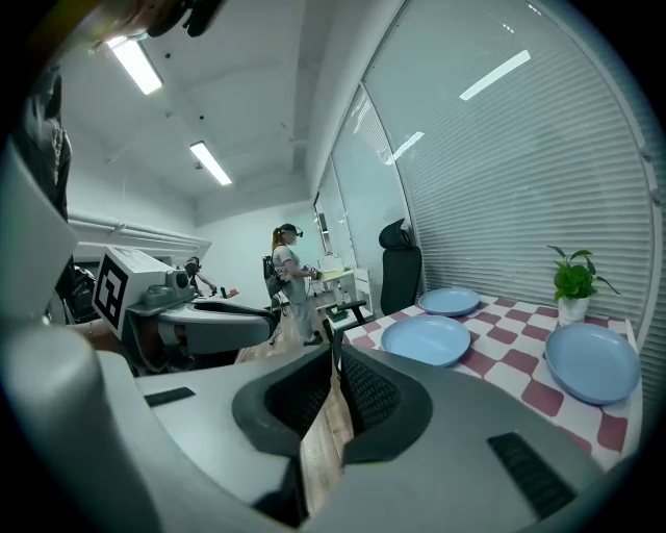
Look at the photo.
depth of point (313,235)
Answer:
3.85 meters
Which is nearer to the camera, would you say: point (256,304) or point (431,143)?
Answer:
point (431,143)
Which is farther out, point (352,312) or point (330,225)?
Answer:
point (330,225)
